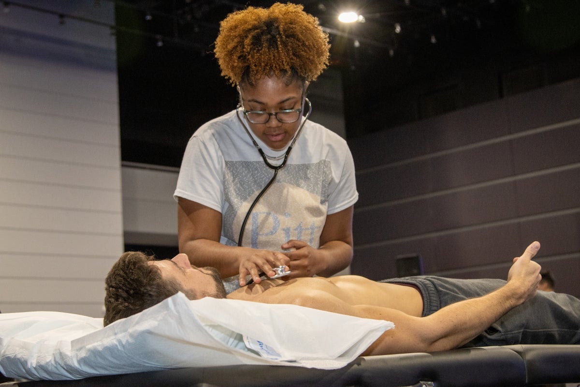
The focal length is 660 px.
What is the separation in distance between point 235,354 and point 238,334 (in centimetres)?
6

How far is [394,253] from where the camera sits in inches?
272

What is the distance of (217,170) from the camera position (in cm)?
181

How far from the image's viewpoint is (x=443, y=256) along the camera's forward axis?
21.2 feet

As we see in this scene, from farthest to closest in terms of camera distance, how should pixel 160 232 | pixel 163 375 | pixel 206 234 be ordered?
pixel 160 232 > pixel 206 234 > pixel 163 375

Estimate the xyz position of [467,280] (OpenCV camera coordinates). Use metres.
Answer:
(0.50, 0.24, 1.86)

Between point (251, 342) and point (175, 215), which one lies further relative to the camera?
point (175, 215)

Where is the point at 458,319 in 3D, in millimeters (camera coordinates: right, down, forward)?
(357, 267, 1402)

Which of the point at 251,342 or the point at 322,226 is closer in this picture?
the point at 251,342

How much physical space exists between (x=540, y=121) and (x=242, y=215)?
190 inches

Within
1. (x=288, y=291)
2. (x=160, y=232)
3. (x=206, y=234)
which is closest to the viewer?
(x=288, y=291)

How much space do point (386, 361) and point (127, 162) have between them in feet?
16.7

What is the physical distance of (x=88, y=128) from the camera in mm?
5633

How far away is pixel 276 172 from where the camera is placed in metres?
1.82

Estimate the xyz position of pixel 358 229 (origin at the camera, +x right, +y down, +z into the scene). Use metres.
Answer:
(0.76, 0.40, 7.28)

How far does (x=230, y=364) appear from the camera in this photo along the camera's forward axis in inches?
43.3

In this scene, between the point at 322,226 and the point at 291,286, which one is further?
the point at 322,226

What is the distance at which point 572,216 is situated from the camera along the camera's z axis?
5.68m

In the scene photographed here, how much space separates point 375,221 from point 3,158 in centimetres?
376

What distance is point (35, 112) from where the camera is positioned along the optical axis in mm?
5387

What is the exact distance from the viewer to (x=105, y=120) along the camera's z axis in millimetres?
5750

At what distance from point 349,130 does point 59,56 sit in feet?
11.1

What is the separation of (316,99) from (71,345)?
20.1 ft
